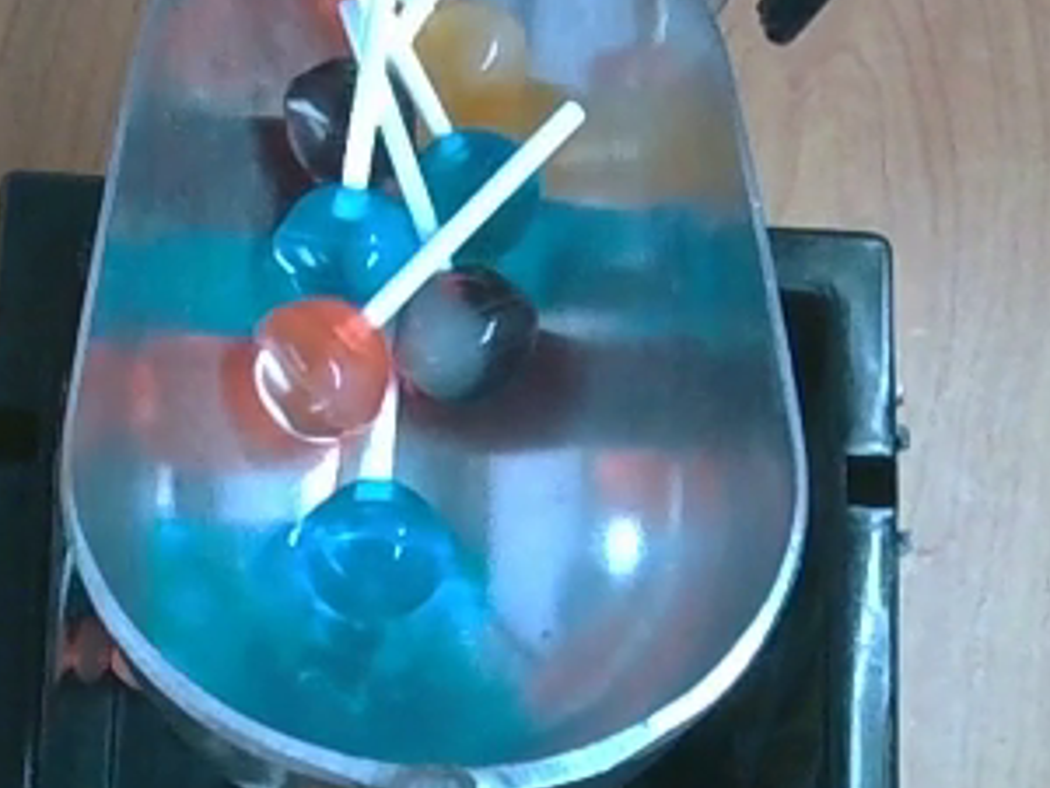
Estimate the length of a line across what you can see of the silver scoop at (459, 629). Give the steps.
Actual size ~ 4.9 cm
Edge pixels: (107, 624), (765, 635)
Apparent size = sqrt((765 - 107)**2 + (635 - 624)**2) = 658 px
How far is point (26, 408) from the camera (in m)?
0.171
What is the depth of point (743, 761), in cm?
20.9
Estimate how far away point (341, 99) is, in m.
0.135
